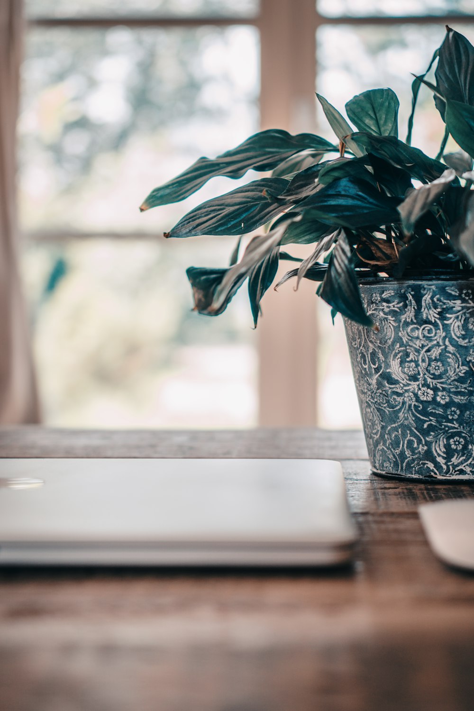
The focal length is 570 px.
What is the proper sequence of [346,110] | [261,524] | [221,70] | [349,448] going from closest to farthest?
[261,524], [346,110], [349,448], [221,70]

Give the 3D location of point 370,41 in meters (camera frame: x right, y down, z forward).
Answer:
(0.48, -1.14, 2.07)

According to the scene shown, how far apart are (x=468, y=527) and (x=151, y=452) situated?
389mm

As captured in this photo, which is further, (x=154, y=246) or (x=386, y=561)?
(x=154, y=246)

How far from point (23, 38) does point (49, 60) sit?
0.40 feet

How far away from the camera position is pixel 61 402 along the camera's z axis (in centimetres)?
227

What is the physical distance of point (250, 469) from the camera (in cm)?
43

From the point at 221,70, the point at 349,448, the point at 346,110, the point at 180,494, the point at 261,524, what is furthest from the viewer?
the point at 221,70

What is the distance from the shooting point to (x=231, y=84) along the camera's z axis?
210 cm

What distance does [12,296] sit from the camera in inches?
80.4

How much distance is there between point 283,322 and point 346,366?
0.29m

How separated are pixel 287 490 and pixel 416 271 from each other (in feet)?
0.70

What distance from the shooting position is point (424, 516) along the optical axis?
332mm

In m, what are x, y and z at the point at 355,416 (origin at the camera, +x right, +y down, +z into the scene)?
(0.46, 0.23, 2.20)

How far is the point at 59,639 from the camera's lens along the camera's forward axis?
0.23 metres

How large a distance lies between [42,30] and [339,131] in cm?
205

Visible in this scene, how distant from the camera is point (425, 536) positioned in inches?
13.7

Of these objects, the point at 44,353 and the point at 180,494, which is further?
the point at 44,353

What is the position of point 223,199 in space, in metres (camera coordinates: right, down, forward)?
(-0.01, -0.13, 0.49)

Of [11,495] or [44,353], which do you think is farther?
[44,353]

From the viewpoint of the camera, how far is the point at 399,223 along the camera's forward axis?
0.46 metres

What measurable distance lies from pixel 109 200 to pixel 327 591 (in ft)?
6.79

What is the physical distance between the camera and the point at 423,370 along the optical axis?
457 millimetres
